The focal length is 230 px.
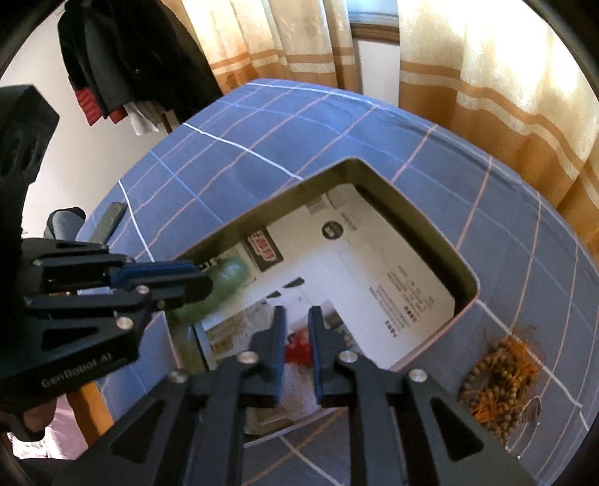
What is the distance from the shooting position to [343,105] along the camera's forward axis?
286mm

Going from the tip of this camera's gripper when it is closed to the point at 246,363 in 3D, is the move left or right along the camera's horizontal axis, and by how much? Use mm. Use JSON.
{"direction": "left", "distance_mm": 18}

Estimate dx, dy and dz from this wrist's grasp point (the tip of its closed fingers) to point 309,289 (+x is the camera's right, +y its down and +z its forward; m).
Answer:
(0.012, -0.009, 0.053)

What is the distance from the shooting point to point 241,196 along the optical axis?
0.24m

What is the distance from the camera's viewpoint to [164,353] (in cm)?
18.0

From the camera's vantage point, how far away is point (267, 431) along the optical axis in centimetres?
13.3

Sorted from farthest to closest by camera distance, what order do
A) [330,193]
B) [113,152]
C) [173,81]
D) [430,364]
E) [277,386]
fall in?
[113,152] > [173,81] > [330,193] > [430,364] > [277,386]

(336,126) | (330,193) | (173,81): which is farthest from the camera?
(173,81)

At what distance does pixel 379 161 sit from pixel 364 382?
0.752 feet

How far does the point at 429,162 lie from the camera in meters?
0.21

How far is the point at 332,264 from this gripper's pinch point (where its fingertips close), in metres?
0.07

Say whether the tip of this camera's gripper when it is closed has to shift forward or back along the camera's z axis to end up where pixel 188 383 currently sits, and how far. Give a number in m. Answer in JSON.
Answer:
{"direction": "back", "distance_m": 0.065}

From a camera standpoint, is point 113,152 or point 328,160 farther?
point 113,152

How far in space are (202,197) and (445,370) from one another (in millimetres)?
306

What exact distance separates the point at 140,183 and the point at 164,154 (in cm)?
7.0

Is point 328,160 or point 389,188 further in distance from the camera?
point 328,160

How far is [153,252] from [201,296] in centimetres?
15.6

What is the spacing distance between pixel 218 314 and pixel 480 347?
8.81 inches

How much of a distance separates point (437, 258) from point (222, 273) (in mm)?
172

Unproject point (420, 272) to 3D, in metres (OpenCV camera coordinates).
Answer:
(0.102, 0.014, 0.161)

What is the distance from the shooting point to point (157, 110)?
2.451 feet

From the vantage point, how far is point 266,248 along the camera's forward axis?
0.663ft

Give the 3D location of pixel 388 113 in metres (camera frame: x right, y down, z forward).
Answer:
(0.135, -0.200, 0.257)

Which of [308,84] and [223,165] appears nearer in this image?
[223,165]

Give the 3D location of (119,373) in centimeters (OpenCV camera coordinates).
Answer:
(-19.4, 13.3, 17.5)

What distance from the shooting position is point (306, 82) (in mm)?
577

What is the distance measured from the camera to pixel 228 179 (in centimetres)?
26.2
